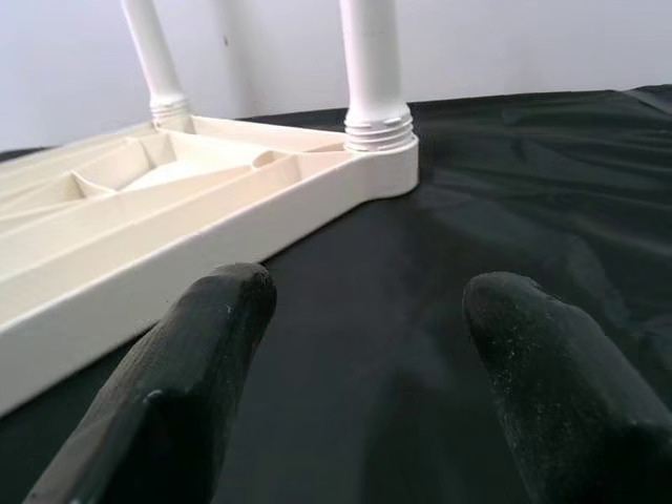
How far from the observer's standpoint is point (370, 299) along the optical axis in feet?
0.639

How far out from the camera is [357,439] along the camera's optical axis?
13.0 centimetres

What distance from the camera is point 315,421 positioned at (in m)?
0.138

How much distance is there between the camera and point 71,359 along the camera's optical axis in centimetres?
17.9

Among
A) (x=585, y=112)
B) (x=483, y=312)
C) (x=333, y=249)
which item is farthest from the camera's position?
(x=585, y=112)

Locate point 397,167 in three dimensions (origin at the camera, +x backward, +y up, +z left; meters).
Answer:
(-0.290, 0.054, -0.042)

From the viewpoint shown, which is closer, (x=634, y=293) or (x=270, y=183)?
(x=634, y=293)

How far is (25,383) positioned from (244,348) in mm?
149

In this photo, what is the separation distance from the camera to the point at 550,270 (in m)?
0.193

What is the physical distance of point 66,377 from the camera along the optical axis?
0.182m

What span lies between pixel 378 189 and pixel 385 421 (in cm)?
18.6

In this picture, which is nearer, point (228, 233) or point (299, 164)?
point (228, 233)

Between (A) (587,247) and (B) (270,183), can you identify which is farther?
(B) (270,183)

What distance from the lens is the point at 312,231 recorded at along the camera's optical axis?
26.6 cm

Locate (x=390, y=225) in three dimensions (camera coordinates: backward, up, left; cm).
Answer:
(-26.3, 1.3, -3.4)

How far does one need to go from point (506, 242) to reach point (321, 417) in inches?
5.41

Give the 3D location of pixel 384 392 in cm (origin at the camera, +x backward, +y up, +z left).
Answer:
(-14.7, -5.0, -1.7)

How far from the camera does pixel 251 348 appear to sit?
3.25 inches

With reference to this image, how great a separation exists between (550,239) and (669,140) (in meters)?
0.184

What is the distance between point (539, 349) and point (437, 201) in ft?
0.734

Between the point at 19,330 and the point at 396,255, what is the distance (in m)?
0.168

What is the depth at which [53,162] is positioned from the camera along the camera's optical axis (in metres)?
0.366

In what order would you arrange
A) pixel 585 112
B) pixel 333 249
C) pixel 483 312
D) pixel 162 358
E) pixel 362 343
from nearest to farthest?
pixel 162 358 → pixel 483 312 → pixel 362 343 → pixel 333 249 → pixel 585 112
